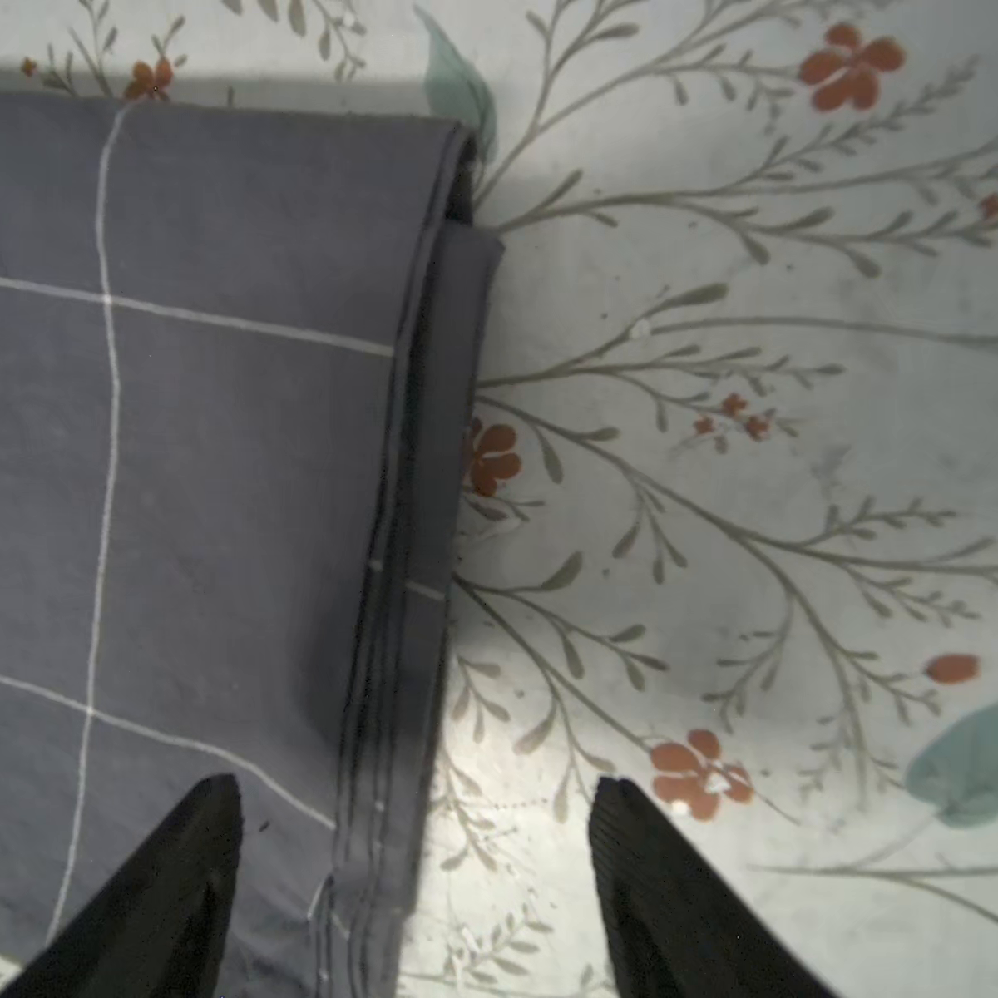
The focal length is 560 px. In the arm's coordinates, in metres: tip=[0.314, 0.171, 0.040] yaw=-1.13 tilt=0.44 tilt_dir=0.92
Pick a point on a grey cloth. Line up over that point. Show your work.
Grey cloth: pixel (53, 434)
Going straight down, the gripper lands at: (460, 722)
Offset right in the picture: about -0.081 m
Offset up in the picture: about 0.060 m
Picture right, in the arm's axes = (cos(yaw), sin(yaw)) = (cos(-1.13), sin(-1.13)) = (0.427, -0.904)
Picture up, in the arm's axes = (-sin(yaw), cos(yaw)) = (0.904, 0.427)
Move = offset right * picture right + offset up * picture up = -0.081 * (0.427, -0.904) + 0.060 * (0.904, 0.427) = (0.020, 0.099) m
New position = tip + move = (0.314, 0.171) + (0.020, 0.099) = (0.334, 0.270) m
Length of the move = sqrt(0.020^2 + 0.099^2) = 0.101 m
Lined up before moving (within 0.02 m)? 0.101 >= 0.02, so no
